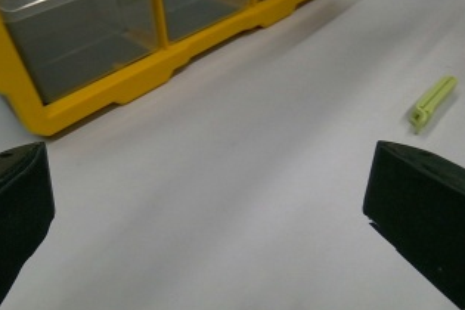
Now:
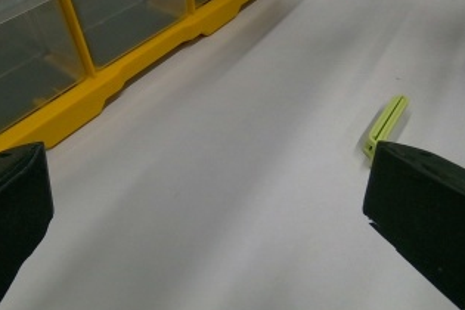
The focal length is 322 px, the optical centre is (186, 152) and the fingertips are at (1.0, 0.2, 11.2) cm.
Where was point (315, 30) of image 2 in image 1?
[367, 26]
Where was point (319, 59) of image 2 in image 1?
[369, 50]
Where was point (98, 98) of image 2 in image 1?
[167, 67]
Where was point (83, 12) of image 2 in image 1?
out of view
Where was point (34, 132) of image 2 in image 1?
[111, 88]
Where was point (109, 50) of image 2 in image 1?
[180, 29]
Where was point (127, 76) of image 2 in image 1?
[193, 52]
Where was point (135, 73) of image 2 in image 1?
[200, 51]
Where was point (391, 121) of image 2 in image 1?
[439, 96]
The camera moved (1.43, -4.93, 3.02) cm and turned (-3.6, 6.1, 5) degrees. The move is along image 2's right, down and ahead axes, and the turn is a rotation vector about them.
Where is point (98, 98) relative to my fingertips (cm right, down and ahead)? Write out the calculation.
In image 1: (167, 67)
Lens distortion: small
With the camera's turn undone = (167, 67) rotated by (3.6, -6.1, -5) degrees = (123, 47)
Shift in y = 47 − 98 = -51 px
Pixels from centre = 47 − 152 = -105 px
Depth = (focal length × move down − pixels from centre × move ahead) / shift = (322 × (-4.93) − (-105) × 3.02) / (-51) = (-1587.46 − (-317.1)) / (-51) = -1270.36 / (-51) = 24.9 cm
Right of the camera = (x − centre x) × depth / focal length = (98 − 186) × 24.9 / 322 = -6.8 cm
Down from the camera = (y − centre y) × depth / focal length = (98 − 152) × 24.9 / 322 = -4.2 cm
Offset = (right, down, depth) − fingertips = (-6.8, -4.2, 24.9) − (1.0, 0.2, 11.2) = (-7.8, -4.4, 13.7) cm
Between the fingers? no
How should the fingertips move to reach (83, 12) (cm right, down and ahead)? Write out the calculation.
In image 1: out of view, so can't triangulate
Estimated depth ≈ 22.2 cm
Right of the camera = (x − centre x) × depth / focal length = (83 − 186) × 22.2 / 322 = -7.1 cm
Down from the camera = (y − centre y) × depth / focal length = (12 − 152) × 22.2 / 322 = -9.7 cm
Offset = (right, down, depth) − fingertips = (-7.1, -9.7, 22.2) − (1.0, 0.2, 11.2) = (-8.1, -9.9, 11.0) cm
Between the fingers? no
